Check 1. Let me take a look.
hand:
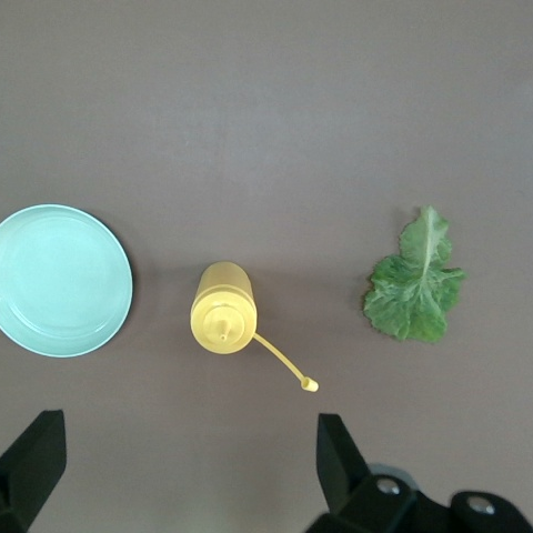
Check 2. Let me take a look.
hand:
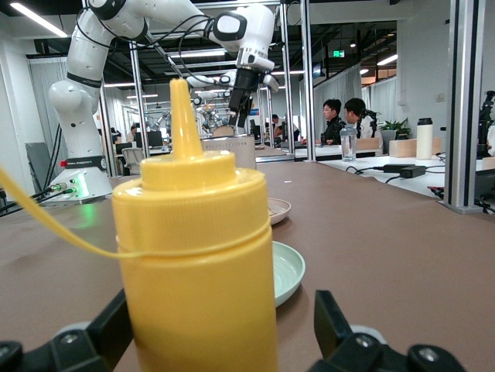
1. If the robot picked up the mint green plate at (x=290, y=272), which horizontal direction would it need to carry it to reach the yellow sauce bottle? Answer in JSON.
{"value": "left"}
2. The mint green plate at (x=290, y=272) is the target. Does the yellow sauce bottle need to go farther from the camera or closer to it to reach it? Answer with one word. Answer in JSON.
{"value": "farther"}
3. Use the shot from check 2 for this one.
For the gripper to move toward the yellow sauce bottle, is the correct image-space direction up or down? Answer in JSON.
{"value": "up"}
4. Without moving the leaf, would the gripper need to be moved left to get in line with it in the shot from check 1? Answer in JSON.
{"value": false}
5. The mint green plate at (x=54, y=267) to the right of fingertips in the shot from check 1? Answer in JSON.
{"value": false}
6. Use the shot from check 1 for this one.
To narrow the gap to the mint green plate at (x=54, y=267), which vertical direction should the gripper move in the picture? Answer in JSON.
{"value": "up"}
